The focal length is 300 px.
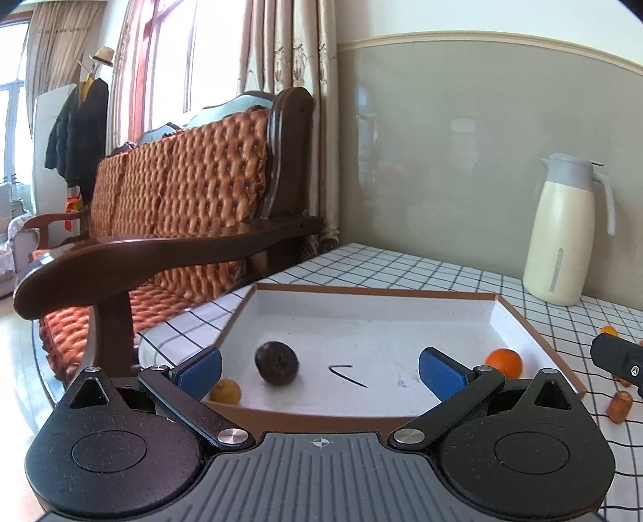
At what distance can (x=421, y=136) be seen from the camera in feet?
2.035

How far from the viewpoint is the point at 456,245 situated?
2.126 ft

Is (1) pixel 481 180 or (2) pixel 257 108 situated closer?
(1) pixel 481 180

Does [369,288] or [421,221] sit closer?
[369,288]

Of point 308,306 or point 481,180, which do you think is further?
point 481,180

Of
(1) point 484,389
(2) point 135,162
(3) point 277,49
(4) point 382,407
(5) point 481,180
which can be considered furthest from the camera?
(2) point 135,162

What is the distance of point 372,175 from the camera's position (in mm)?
720

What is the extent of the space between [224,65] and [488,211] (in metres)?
1.185

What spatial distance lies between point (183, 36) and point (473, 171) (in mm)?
1641

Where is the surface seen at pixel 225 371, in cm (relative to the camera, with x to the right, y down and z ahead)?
(-8.7, 8.5, 25.4)

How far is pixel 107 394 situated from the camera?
0.066 m

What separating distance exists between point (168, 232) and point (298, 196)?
1.479 ft

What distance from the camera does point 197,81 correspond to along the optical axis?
3.733 ft

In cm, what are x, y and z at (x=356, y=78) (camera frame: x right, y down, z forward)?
(9.1, -52.3, 65.7)

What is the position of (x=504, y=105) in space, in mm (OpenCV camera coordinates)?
(401, -378, 485)

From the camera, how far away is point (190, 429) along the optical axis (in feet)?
0.207

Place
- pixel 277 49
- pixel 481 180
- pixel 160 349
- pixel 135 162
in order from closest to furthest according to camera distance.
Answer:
pixel 160 349
pixel 481 180
pixel 277 49
pixel 135 162

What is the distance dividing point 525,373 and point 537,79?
24.06 inches

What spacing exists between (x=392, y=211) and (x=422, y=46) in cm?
44.2

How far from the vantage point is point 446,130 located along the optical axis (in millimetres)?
584

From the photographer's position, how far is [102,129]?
147.5 cm

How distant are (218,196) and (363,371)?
61.2 centimetres

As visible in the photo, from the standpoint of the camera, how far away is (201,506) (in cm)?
3.8
